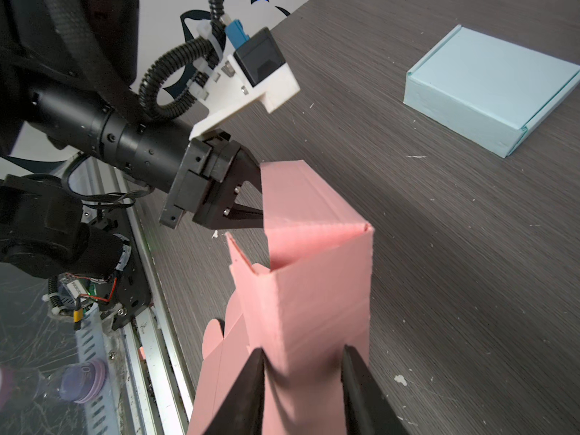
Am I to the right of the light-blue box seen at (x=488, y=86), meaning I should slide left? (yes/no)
No.
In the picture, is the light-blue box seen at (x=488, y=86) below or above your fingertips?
Above.
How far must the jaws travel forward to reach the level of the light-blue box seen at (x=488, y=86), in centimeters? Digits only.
25.2
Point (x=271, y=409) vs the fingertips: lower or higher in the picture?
Lower.
